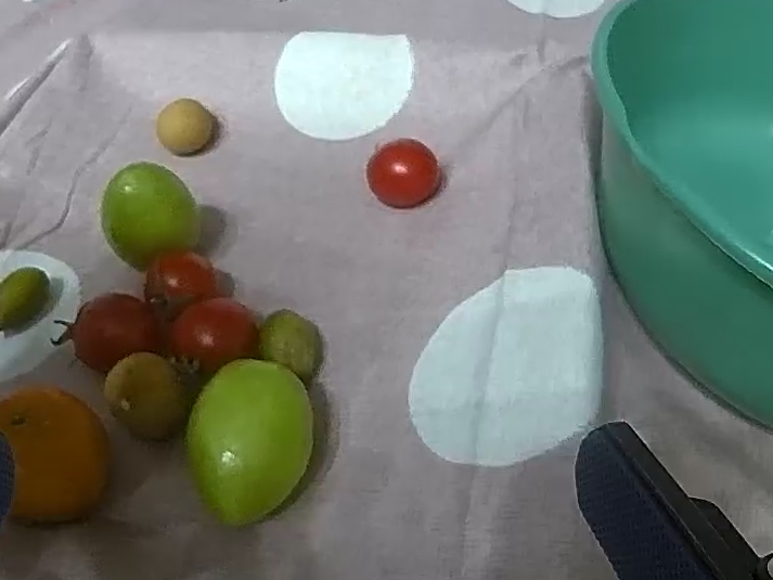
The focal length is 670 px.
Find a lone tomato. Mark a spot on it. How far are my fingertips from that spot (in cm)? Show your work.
Where the fingertips would meet: pixel (302, 417), depth ≈ 12.9 cm
Lone tomato: pixel (402, 170), depth ≈ 26.2 cm
Ahead = object depth - fingertip depth = 26.2 - 12.9 = 13.3 cm
Right of the fingertips ≈ 4.1 cm
Down from the fingertips ≈ -6.1 cm
Total distance = √(ahead² + right² + down²) = √(13.3² + 4.1² + (-6.1)²) = 15.2 cm
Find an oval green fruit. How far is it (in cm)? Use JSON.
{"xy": [249, 441], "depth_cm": 17.3}
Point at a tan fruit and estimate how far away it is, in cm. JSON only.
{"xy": [185, 123], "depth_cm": 31.2}
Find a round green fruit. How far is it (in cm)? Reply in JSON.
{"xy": [149, 213], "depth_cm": 24.0}
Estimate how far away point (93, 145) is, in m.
0.325
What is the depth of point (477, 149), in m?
0.276
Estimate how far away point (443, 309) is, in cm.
22.0
